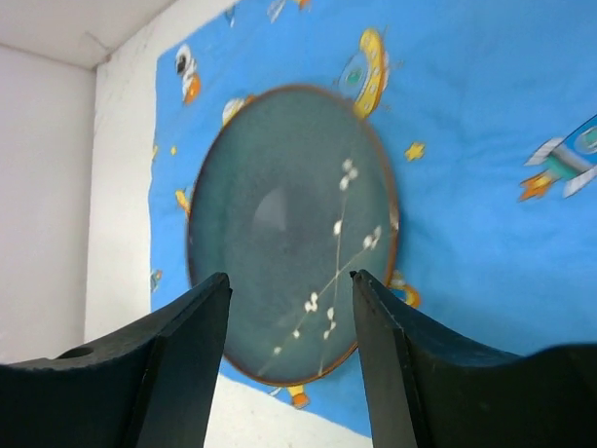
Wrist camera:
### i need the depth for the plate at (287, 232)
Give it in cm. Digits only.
29.8

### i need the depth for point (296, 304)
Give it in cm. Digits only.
28.4

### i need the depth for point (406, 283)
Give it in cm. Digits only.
22.9

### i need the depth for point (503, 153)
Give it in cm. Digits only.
19.3

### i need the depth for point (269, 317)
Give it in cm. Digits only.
30.1

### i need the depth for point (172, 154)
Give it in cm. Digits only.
46.1

